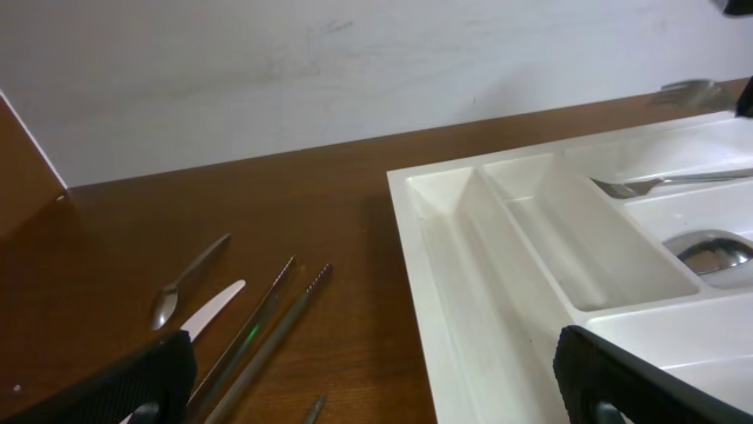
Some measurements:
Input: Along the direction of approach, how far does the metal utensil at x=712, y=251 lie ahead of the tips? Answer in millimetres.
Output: 190
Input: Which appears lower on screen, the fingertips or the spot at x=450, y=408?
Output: the spot at x=450, y=408
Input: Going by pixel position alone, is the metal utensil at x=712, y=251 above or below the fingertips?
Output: above
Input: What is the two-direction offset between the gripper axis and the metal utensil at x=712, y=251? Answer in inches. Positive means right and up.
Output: (10.6, -3.5)
